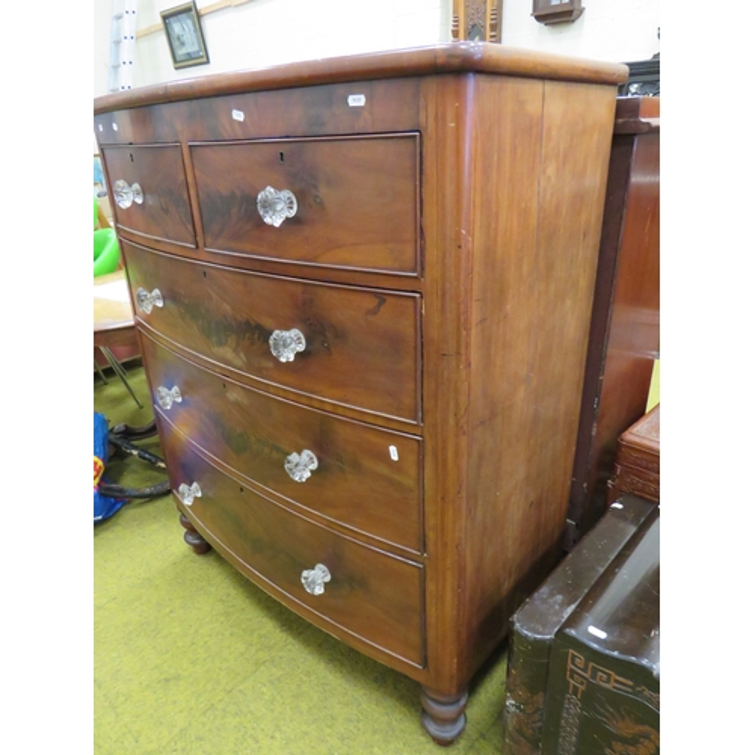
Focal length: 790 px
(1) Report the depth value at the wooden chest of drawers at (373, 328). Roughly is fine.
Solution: 1.4 m
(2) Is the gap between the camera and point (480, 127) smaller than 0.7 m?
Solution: Nope
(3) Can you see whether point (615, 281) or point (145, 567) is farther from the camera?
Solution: Point (145, 567)
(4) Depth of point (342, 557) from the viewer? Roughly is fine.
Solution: 1.6 m
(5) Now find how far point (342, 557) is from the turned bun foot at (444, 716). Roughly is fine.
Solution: 0.4 m
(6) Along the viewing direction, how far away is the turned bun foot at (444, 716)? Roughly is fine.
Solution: 1.6 m
